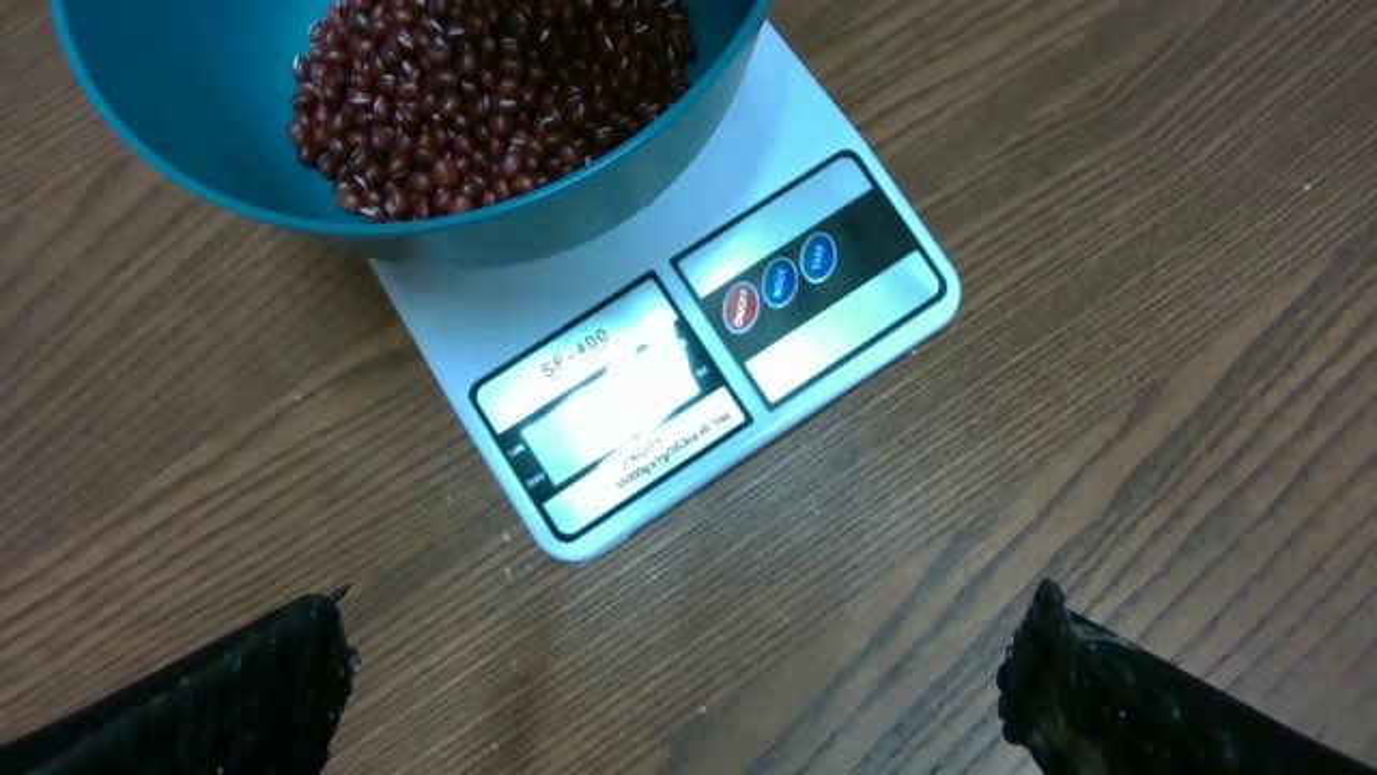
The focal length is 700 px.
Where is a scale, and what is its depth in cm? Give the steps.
Position in the image: (633, 356)
Edge pixels: (462, 423), (879, 161)
Size in pixels = √((879 − 462)² + (423 − 161)²) = 492 px
Real size ≈ 15.2 cm
Distance = focal length × real size / size in pixels = 700 × 15.2 / 492 = 21.6 cm
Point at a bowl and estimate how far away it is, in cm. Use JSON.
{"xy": [179, 63], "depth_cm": 17.4}
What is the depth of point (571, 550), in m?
0.205
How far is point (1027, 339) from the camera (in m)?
0.225
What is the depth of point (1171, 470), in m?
0.214
